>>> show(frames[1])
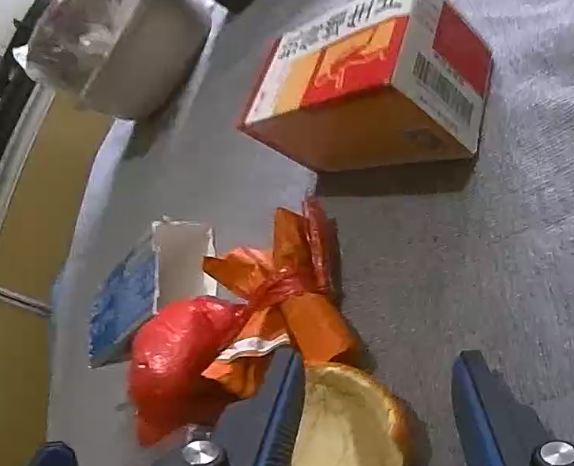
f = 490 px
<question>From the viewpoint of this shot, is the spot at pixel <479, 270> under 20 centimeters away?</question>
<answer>Yep.</answer>
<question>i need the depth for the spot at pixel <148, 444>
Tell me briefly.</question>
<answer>Roughly 20.6 centimeters from the viewpoint.</answer>
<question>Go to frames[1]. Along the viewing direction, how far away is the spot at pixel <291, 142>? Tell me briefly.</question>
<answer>Close to 18.7 centimeters.</answer>
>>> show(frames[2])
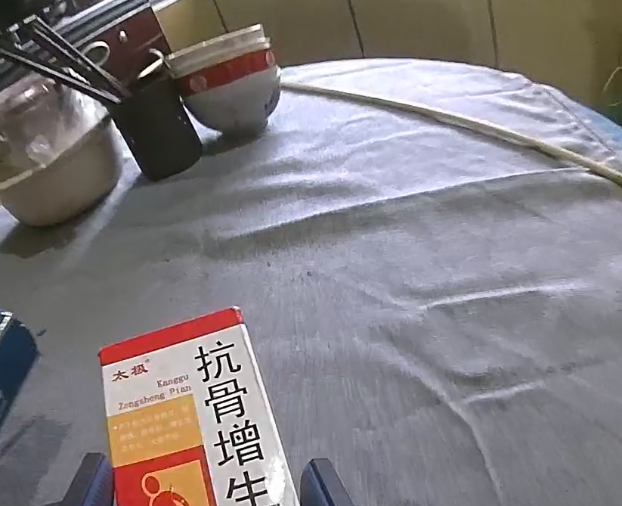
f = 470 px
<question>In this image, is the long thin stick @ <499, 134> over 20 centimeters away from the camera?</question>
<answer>Yep.</answer>
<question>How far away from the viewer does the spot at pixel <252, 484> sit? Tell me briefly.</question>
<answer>Depth: 9.8 centimeters.</answer>
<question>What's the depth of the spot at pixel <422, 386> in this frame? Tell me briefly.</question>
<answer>Around 23.9 centimeters.</answer>
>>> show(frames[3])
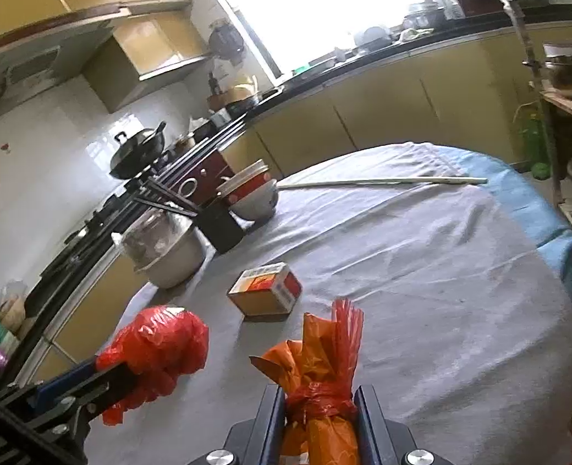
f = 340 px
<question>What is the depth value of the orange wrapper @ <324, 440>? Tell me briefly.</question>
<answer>Estimated at 8.3 centimeters.</answer>
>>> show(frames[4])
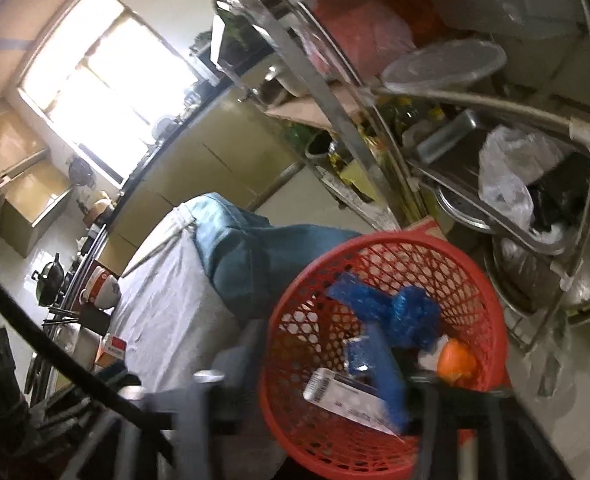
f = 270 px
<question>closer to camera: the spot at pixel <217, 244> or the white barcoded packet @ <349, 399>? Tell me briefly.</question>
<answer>The white barcoded packet @ <349, 399>, I think.</answer>
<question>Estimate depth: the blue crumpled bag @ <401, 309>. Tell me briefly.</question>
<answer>Maybe 26.6 centimeters.</answer>
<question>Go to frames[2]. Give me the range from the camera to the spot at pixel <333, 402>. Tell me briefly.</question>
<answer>Roughly 24.2 centimeters from the viewpoint.</answer>
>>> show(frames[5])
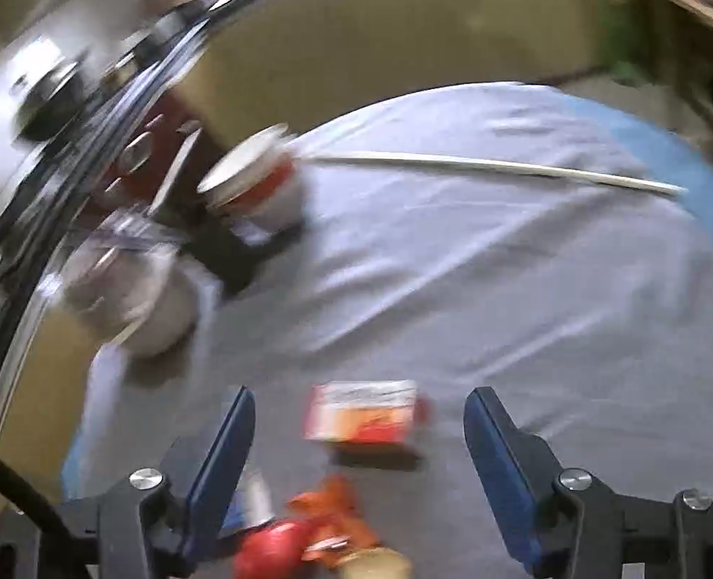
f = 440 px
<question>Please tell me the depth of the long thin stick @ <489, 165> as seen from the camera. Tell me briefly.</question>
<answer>Roughly 45.5 centimeters from the viewpoint.</answer>
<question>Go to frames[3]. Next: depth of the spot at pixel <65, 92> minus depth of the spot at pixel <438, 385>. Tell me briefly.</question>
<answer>Around 119.7 centimeters deeper.</answer>
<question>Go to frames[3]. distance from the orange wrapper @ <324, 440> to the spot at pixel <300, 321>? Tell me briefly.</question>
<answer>I'd say 31.2 centimeters.</answer>
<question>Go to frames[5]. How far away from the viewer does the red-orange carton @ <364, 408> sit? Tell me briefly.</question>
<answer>Maybe 31.8 centimeters.</answer>
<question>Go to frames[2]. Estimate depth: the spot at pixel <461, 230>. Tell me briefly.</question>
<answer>That's 32.7 centimeters.</answer>
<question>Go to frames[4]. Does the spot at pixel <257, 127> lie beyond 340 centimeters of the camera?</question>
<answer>Nope.</answer>
